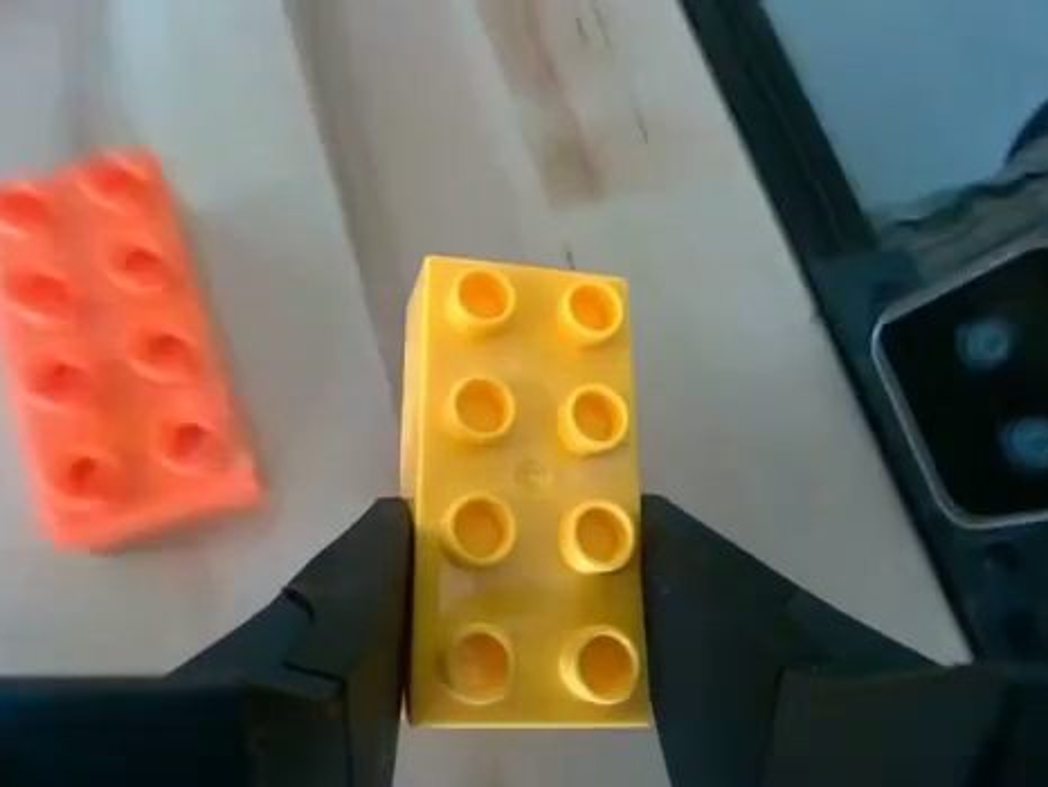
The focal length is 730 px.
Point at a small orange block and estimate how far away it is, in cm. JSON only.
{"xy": [118, 381], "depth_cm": 11.6}
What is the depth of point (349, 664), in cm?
6.2
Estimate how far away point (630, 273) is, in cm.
15.4
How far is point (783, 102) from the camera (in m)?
0.170
